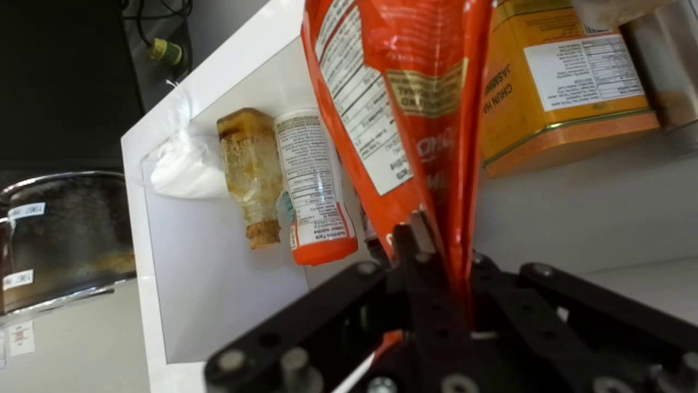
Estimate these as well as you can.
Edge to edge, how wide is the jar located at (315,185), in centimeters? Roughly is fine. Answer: About 5 cm
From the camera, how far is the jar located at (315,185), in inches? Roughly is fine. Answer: About 14 in
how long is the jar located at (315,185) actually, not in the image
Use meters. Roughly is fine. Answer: About 0.14 m
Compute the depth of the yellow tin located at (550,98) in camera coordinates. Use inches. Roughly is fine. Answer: About 10 in
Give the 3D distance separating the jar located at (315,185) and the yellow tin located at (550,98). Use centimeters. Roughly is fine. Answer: About 20 cm
